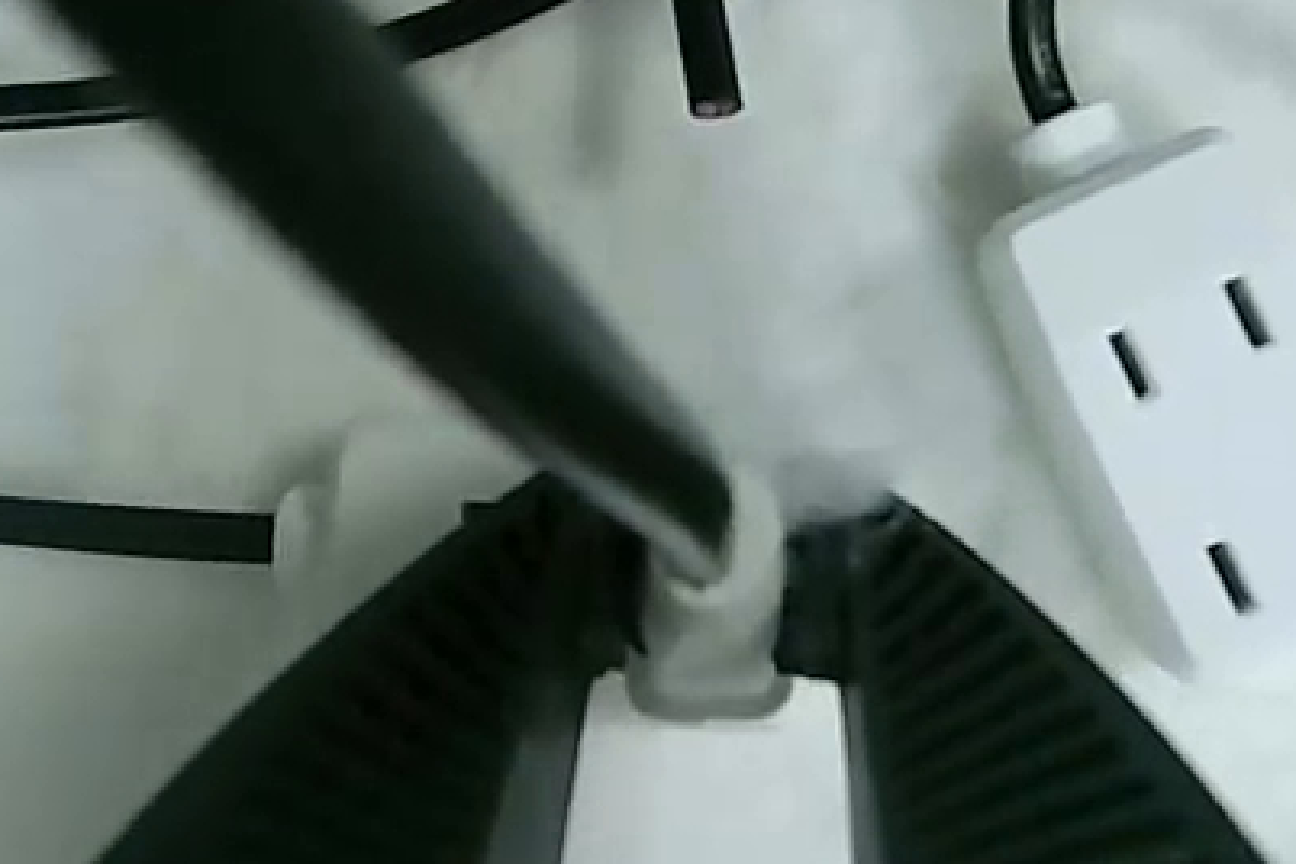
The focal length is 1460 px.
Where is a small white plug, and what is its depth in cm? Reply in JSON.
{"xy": [704, 636], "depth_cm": 12.2}
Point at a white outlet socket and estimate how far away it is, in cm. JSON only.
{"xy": [1213, 398], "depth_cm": 13.8}
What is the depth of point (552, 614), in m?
0.111
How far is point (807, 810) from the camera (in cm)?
15.1
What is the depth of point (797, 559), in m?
0.124
